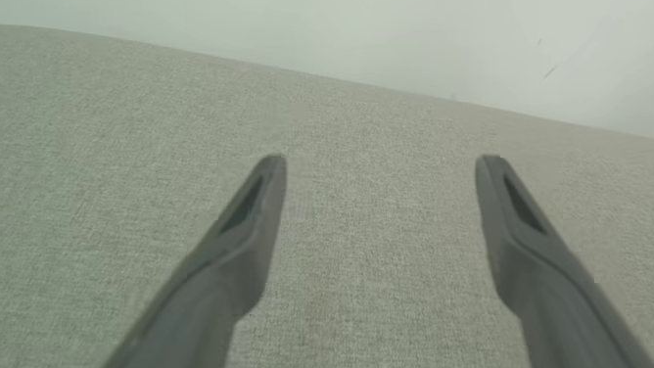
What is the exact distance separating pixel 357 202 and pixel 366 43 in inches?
13.61

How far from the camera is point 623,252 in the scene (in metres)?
0.283

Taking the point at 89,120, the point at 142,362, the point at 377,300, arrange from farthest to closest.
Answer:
the point at 89,120
the point at 377,300
the point at 142,362

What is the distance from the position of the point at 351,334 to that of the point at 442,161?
15.5 cm

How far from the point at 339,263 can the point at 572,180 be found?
20.6cm

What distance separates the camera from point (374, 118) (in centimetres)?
35.8

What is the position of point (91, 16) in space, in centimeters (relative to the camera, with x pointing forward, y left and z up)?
(55.1, 27.3, 19.4)

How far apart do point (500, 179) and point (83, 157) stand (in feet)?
0.811

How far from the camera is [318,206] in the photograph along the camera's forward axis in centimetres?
26.7

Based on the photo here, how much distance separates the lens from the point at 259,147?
11.83 inches

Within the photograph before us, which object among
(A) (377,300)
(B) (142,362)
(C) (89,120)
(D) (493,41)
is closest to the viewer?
(B) (142,362)

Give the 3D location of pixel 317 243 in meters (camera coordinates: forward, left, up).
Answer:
(0.246, 0.005, -0.029)

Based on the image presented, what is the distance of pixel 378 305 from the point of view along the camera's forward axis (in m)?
0.224

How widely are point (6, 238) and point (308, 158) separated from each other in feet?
0.510

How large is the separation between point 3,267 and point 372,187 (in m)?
0.182

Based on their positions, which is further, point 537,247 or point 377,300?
point 377,300

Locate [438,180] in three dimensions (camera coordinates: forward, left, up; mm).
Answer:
(306, -71, 2)

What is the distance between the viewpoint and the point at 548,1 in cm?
53.2

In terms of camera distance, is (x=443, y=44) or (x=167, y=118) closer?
(x=167, y=118)

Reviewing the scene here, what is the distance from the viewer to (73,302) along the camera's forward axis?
205 millimetres

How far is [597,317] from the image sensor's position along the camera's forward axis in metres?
0.064

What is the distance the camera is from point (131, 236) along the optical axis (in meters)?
0.234

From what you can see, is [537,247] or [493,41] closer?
[537,247]
